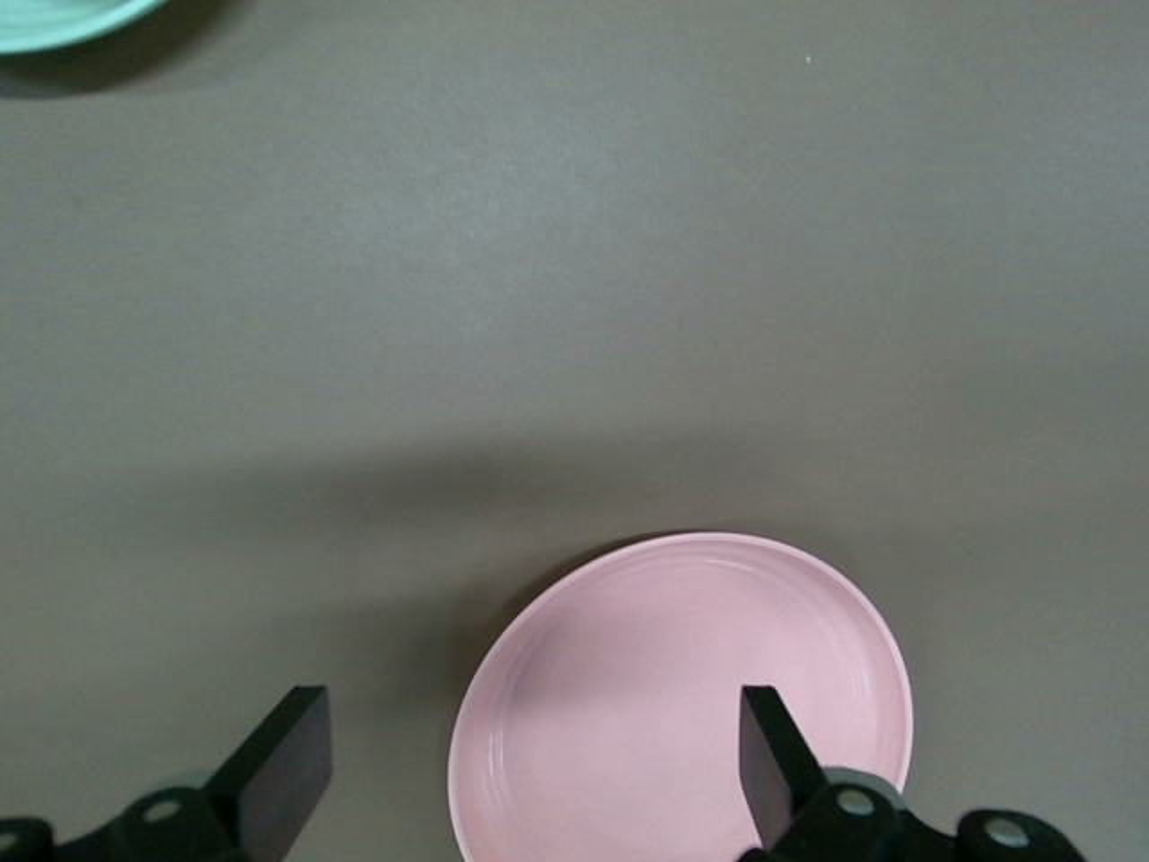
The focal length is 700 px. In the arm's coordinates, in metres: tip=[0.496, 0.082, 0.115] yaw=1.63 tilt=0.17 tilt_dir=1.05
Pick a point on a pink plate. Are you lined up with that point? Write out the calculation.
Pink plate: at (679, 710)
Spot straight below the gripper: (512, 538)
Gap right in the picture: about 0.070 m
Gap up in the picture: about -0.081 m
Picture right, in the arm's axes = (cos(yaw), sin(yaw)) = (cos(1.63), sin(1.63)) = (-0.059, 0.998)
Picture up, in the arm's axes = (-sin(yaw), cos(yaw)) = (-0.998, -0.059)
Move = gap right * picture right + gap up * picture up = 0.070 * (-0.059, 0.998) + (-0.081) * (-0.998, -0.059) = (0.077, 0.075) m
Goal = tip + move = (0.496, 0.082) + (0.077, 0.075) = (0.573, 0.157) m
Distance to move = sqrt(0.077^2 + 0.075^2) = 0.107 m
Lined up (within 0.02 m)? 0.107 >= 0.02, so no
